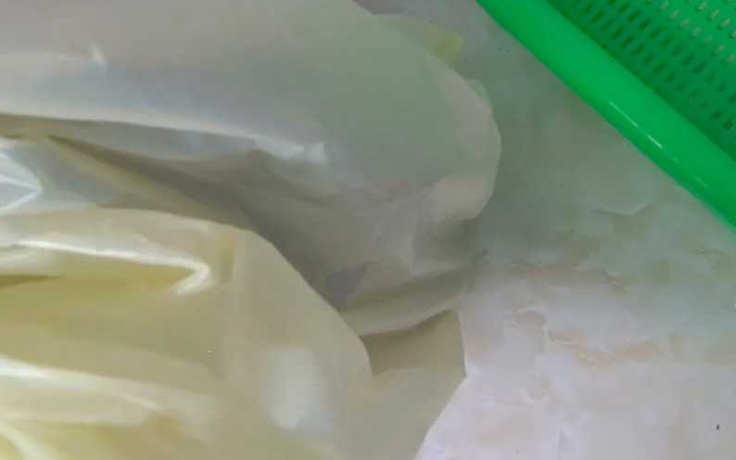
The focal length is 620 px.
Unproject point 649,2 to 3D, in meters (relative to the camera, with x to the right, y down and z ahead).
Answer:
(0.143, -0.108, 0.310)

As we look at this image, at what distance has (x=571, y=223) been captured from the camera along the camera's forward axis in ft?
0.992

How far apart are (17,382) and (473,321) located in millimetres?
245

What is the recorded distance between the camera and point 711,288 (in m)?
0.283

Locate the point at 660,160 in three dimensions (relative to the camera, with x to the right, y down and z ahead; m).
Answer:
(0.099, -0.022, 0.210)

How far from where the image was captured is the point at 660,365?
283 mm

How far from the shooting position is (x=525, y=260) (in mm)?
304

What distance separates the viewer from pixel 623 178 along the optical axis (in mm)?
300

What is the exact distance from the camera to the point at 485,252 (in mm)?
309

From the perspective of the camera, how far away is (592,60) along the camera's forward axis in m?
0.217

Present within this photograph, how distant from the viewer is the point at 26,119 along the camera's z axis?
0.096m

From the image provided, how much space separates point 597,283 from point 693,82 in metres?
0.103

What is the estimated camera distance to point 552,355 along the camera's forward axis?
29.4 centimetres

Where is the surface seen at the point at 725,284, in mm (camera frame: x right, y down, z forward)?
(162, 22, 282)

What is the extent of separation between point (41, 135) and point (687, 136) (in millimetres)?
190

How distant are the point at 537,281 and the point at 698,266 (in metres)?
0.072
